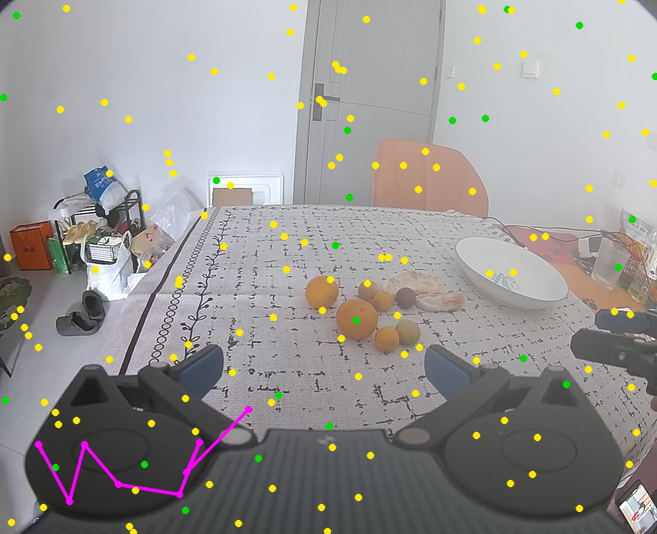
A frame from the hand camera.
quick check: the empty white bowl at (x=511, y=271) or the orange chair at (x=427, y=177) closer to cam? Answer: the empty white bowl
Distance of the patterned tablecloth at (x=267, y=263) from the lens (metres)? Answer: 0.421 m
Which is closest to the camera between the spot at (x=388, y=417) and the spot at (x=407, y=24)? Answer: the spot at (x=388, y=417)
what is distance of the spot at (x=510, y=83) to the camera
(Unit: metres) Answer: 1.022 m
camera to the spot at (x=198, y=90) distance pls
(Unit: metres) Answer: 1.433 m
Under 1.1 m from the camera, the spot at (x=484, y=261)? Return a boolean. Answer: true
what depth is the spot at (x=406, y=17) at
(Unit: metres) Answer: 1.358 m
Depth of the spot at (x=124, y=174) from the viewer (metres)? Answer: 1.575 m
